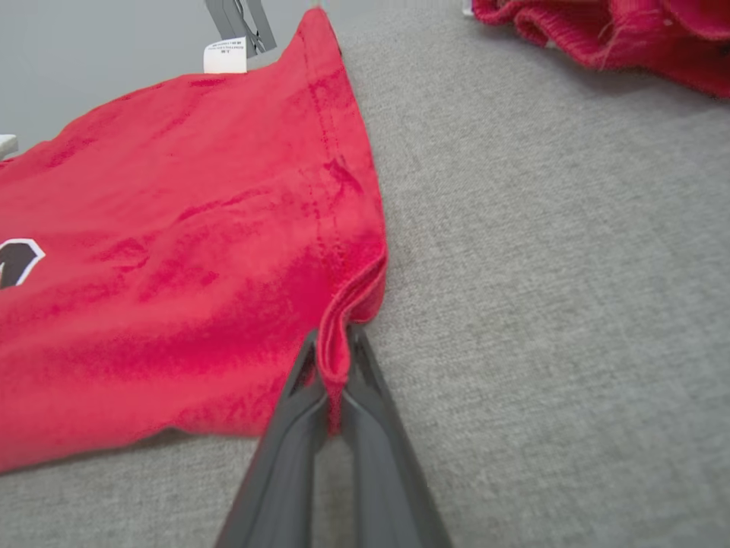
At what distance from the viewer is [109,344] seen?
0.103 m

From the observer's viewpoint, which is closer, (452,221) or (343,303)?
(343,303)

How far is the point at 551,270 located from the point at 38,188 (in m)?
0.262

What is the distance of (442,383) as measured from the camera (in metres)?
0.091

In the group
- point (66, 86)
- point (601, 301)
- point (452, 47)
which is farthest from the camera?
point (66, 86)

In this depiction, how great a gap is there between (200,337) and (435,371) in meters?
0.065

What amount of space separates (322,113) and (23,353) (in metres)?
0.141

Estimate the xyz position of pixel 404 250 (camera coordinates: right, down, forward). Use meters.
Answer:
(0.011, -0.007, 0.117)

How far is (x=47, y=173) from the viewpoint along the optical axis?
8.34 inches

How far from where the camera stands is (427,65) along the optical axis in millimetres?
188

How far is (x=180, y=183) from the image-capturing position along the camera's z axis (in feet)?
0.539

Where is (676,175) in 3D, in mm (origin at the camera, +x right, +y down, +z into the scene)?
(90, -28, 117)

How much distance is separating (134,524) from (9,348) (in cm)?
7.1

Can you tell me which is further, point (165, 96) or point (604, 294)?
point (165, 96)

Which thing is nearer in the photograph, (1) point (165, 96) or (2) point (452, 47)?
(2) point (452, 47)

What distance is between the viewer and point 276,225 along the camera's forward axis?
11.3cm

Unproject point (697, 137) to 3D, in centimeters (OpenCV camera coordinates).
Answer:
(10.2, -4.2, 12.4)

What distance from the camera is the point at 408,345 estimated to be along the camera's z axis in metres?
0.098

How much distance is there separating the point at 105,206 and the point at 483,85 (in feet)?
0.576

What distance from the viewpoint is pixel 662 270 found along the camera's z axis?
0.327ft

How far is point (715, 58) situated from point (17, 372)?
238 mm

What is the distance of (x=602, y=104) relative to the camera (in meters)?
0.141

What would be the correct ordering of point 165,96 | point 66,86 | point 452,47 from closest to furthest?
point 452,47 < point 165,96 < point 66,86
